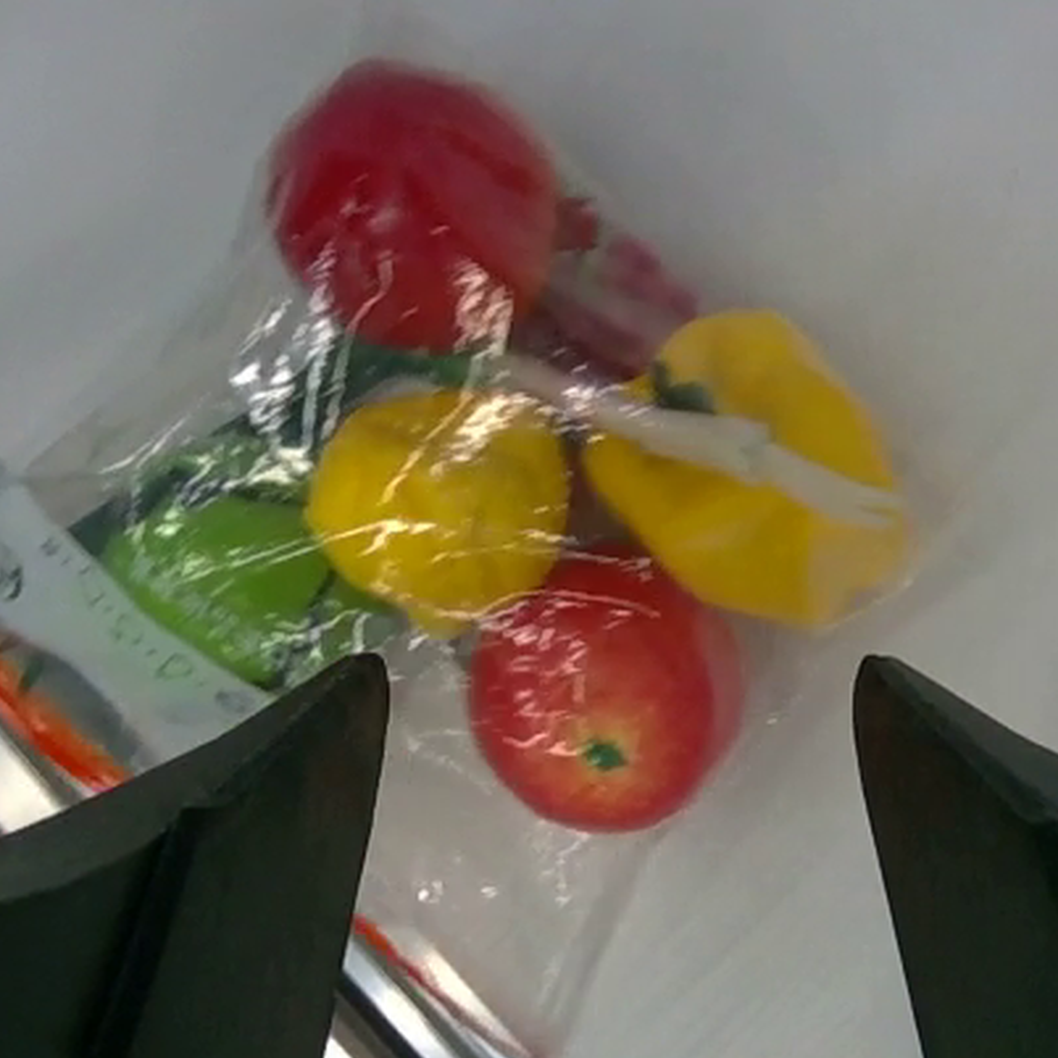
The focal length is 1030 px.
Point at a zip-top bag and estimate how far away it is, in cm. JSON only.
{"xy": [527, 917], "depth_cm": 33.6}
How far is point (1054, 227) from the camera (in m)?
0.339
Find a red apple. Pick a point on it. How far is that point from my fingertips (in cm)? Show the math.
Where the fingertips would meet: at (616, 680), depth ≈ 14.9 cm
Red apple: at (598, 693), depth ≈ 26.3 cm
Forward = object depth - fingertip depth = 26.3 - 14.9 = 11.4 cm
Right of the fingertips ≈ -0.6 cm
Down from the fingertips ≈ 1.8 cm
Straight-line distance = sqrt(forward^2 + right^2 + down^2) = sqrt(11.4^2 + (-0.6)^2 + 1.8^2) = 11.6 cm
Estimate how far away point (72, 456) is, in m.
0.356
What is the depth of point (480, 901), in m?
0.337
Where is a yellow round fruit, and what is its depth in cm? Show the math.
Position in the image: (435, 503)
Opposite edges: (334, 431), (554, 561)
Size in the image = sqrt((554 - 334)^2 + (561 - 431)^2) = 256 px
Actual size ≈ 6.5 cm
Depth = focal length * actual size / size in the image = 1030 * 6.5 / 256 = 26.2 cm
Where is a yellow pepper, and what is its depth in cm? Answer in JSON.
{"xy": [764, 496], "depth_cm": 25.0}
